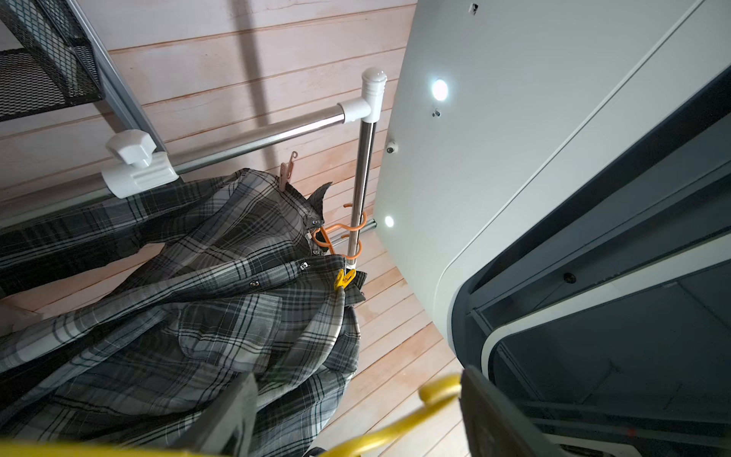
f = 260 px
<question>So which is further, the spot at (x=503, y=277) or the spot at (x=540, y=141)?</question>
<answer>spot at (x=503, y=277)</answer>
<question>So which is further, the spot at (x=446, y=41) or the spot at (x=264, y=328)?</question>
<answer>spot at (x=446, y=41)</answer>
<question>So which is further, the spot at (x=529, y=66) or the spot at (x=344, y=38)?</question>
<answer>spot at (x=529, y=66)</answer>
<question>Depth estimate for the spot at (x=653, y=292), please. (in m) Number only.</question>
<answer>1.26</answer>
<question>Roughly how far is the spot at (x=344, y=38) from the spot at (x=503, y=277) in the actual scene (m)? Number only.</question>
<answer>2.05</answer>
